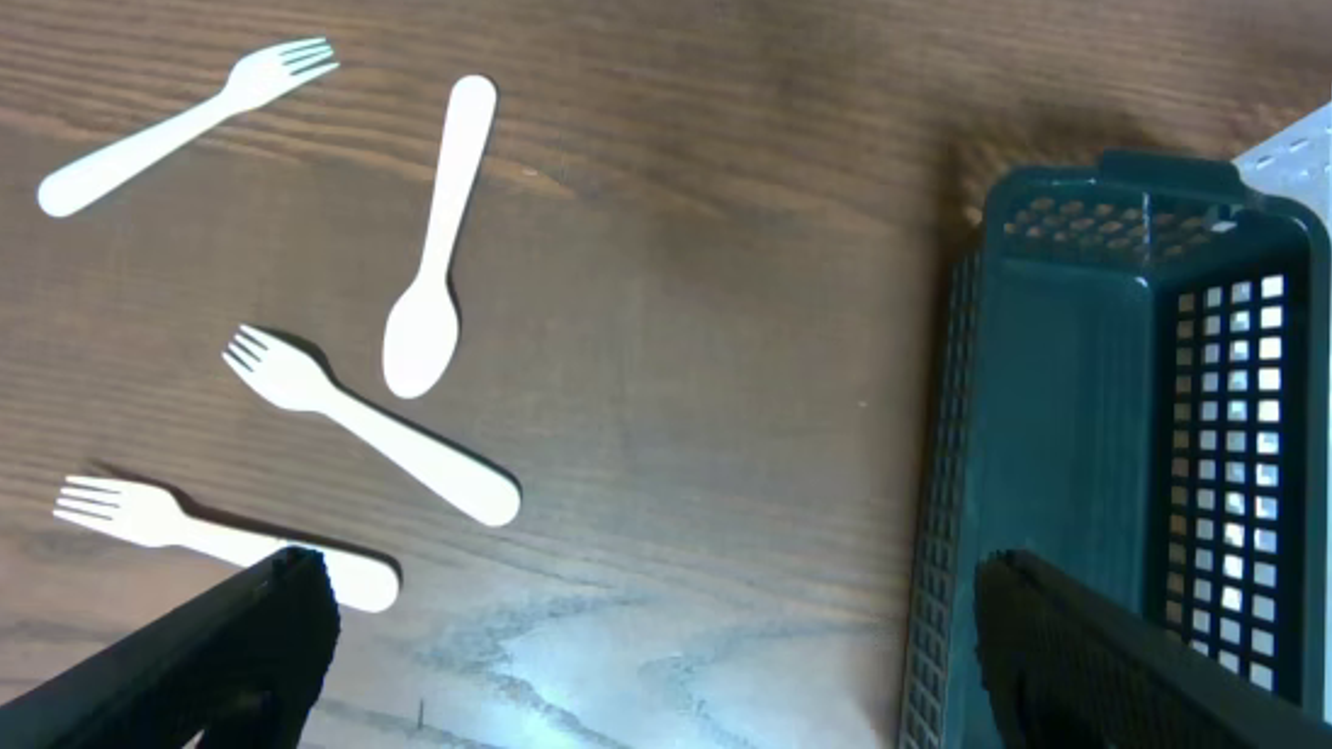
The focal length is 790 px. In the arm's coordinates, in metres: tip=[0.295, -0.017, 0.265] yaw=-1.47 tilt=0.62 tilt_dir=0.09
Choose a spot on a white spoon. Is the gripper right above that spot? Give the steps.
White spoon: pixel (424, 319)
Going straight down, the gripper lands at: (636, 480)
Error right in the picture ≈ -0.102 m
Error up in the picture ≈ 0.075 m
Picture right, in the arm's axes = (cos(yaw), sin(yaw)) = (cos(-1.47), sin(-1.47)) = (0.101, -0.995)
Picture up, in the arm's axes = (-sin(yaw), cos(yaw)) = (0.995, 0.101)
Move = error right * picture right + error up * picture up = -0.102 * (0.101, -0.995) + 0.075 * (0.995, 0.101) = (0.064, 0.109) m
New position = tip + move = (0.295, -0.017) + (0.064, 0.109) = (0.359, 0.092) m
Length of the move = sqrt(0.064^2 + 0.109^2) = 0.126 m
Lined up (within 0.02 m)? 0.126 >= 0.02, so no
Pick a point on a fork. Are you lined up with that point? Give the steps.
Fork: pixel (288, 64)
Going straight down, the gripper lands at: (636, 480)
Error right in the picture ≈ -0.177 m
Error up in the picture ≈ 0.204 m
Picture right, in the arm's axes = (cos(yaw), sin(yaw)) = (cos(-1.47), sin(-1.47)) = (0.101, -0.995)
Picture up, in the arm's axes = (-sin(yaw), cos(yaw)) = (0.995, 0.101)
Move = error right * picture right + error up * picture up = -0.177 * (0.101, -0.995) + 0.204 * (0.995, 0.101) = (0.185, 0.197) m
New position = tip + move = (0.295, -0.017) + (0.185, 0.197) = (0.480, 0.180) m
Length of the move = sqrt(0.185^2 + 0.197^2) = 0.270 m
Lined up (within 0.02 m)? 0.270 >= 0.02, so no
